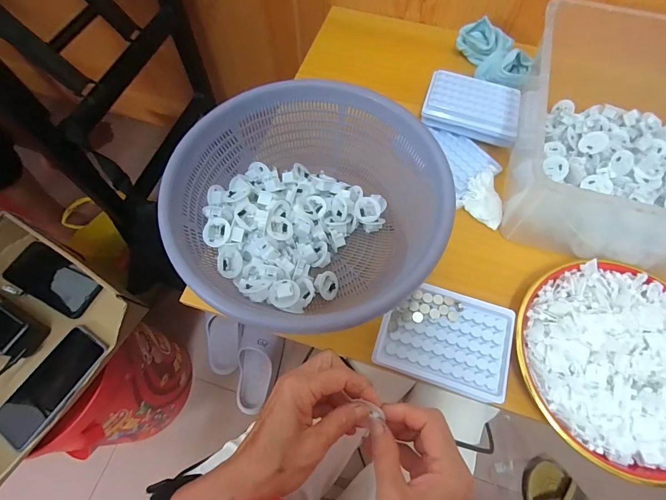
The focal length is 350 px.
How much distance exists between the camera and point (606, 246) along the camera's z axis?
1.421ft

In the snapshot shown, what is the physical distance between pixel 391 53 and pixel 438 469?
0.612 meters

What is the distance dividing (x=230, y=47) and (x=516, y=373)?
857mm

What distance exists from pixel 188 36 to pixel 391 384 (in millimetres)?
743

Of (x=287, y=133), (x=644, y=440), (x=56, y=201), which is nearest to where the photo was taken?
(x=644, y=440)

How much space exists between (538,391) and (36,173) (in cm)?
106.0

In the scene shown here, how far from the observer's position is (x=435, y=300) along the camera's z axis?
0.384 metres

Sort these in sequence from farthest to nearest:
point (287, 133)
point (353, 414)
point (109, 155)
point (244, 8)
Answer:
point (109, 155), point (244, 8), point (287, 133), point (353, 414)

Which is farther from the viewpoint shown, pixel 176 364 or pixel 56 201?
pixel 56 201

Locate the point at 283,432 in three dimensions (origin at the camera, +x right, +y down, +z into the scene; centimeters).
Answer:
(-3.4, 12.7, 24.6)

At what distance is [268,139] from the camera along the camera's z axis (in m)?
0.455

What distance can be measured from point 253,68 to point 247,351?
0.670m

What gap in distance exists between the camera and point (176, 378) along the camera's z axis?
0.750 metres

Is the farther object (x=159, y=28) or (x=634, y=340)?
(x=159, y=28)

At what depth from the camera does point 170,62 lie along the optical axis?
106.5 centimetres

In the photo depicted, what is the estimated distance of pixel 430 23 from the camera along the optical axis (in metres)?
0.625

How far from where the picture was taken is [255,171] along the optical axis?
44.5cm

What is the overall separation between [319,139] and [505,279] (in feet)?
0.963

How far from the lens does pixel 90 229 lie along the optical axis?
2.477 feet

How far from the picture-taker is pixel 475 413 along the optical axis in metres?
0.394

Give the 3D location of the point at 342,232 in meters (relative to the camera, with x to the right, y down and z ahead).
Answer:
(0.011, -0.021, 0.432)

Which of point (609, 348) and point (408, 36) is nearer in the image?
point (609, 348)

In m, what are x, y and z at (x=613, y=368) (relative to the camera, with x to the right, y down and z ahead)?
(0.287, 0.121, 0.363)
